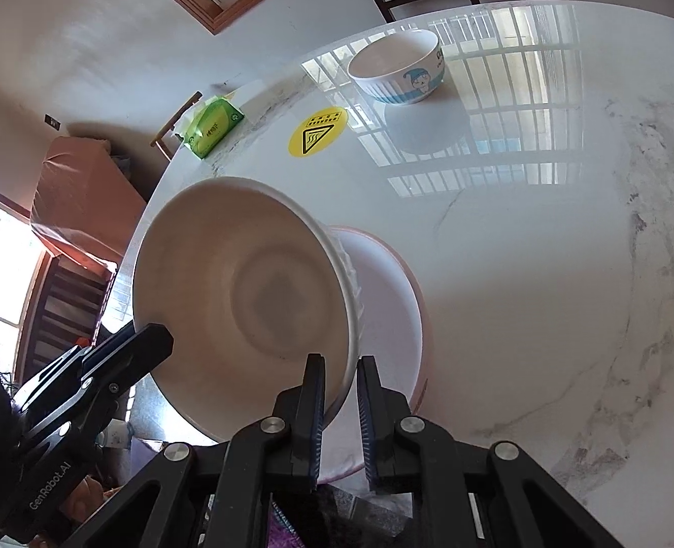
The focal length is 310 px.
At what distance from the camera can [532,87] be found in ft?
0.801

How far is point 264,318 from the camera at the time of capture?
0.164 m

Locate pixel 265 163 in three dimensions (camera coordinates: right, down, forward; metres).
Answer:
(-0.106, -0.165, 0.438)

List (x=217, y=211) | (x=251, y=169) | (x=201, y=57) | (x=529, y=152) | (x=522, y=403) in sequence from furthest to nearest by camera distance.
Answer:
(x=201, y=57) → (x=251, y=169) → (x=529, y=152) → (x=522, y=403) → (x=217, y=211)

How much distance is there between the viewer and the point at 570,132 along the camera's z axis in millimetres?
205

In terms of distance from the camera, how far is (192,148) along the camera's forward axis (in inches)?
22.77

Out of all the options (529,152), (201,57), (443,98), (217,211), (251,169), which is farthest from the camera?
(201,57)

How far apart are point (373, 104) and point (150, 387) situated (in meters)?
0.509

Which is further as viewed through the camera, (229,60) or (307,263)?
(229,60)

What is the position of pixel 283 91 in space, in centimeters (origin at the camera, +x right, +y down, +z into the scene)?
(-10.4, -35.9, 53.5)

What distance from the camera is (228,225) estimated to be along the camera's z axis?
0.473ft

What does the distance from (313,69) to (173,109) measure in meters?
1.477

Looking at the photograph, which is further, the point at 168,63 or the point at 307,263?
the point at 168,63

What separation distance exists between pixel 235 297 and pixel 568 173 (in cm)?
26.6

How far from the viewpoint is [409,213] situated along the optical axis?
267 mm

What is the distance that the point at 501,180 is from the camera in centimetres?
22.9

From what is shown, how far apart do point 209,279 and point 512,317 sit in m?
0.191

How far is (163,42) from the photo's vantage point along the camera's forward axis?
1.032 meters

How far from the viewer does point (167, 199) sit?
642 mm

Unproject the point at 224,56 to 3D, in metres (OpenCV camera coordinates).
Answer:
(-0.519, -1.017, 1.129)

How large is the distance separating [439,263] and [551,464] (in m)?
0.169

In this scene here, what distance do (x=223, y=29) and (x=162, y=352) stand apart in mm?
1456

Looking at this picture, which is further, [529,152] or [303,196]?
[303,196]
